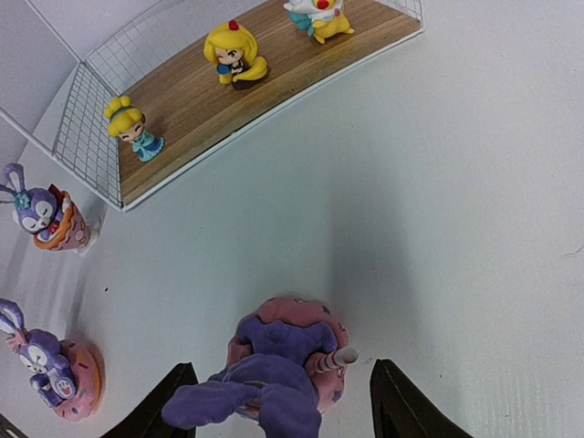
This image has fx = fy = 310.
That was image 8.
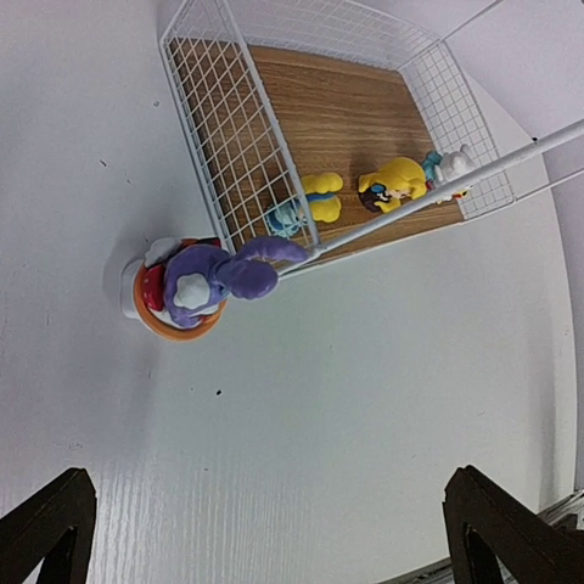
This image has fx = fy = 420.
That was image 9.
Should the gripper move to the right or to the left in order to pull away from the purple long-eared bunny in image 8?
right
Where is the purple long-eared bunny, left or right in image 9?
left
